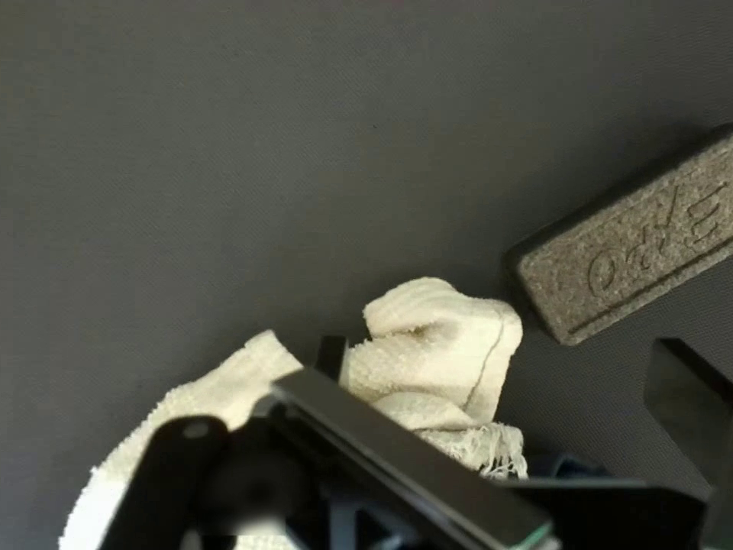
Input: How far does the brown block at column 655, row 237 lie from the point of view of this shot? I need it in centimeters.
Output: 25.0 cm from the camera.
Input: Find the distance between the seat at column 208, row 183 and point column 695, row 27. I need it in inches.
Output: approx 9.2 in
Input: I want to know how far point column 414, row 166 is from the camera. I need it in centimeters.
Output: 25.7 cm.
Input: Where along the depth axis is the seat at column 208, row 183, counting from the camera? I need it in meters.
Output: 0.255 m.
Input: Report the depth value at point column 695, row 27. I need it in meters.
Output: Point column 695, row 27 sits about 0.253 m away.
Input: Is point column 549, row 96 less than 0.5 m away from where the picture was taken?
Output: Yep
